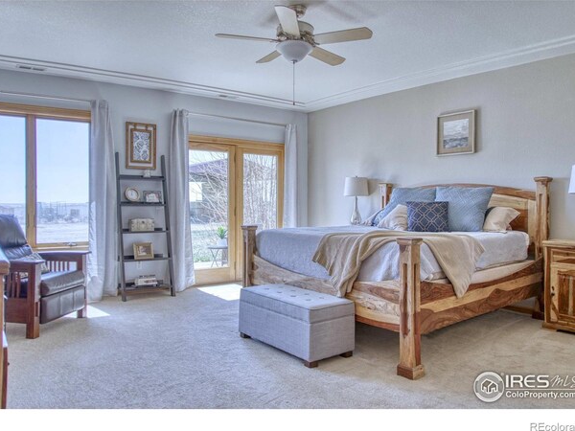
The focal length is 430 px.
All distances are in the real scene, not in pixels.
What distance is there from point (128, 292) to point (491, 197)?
13.8ft

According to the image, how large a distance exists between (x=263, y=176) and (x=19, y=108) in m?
3.22

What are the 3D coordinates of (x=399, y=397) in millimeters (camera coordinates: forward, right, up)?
(2459, 637, -1043)

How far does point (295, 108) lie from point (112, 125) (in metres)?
2.77

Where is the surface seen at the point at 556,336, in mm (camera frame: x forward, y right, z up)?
(3642, 2267, -1023)

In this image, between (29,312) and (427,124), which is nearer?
(29,312)

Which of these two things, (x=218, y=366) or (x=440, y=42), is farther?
(x=440, y=42)

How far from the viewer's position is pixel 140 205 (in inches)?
206

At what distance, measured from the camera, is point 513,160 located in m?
4.48

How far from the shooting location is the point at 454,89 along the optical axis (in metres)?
4.97

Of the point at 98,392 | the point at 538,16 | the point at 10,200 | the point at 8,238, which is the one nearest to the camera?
the point at 98,392

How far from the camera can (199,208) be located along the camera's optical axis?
5957mm

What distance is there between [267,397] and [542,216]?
3284mm

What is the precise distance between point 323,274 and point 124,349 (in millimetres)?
1640

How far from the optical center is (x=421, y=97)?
5.30m

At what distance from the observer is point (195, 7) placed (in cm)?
324

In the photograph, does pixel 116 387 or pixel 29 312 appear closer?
pixel 116 387

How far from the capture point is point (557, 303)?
3758 mm

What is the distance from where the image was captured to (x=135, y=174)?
17.5ft

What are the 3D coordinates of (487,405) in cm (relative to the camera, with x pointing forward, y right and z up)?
(237, 110, -104)

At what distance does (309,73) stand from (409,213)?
1.95 metres

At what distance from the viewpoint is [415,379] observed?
2.72 metres

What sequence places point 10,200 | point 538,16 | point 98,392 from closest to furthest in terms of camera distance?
point 98,392 → point 538,16 → point 10,200
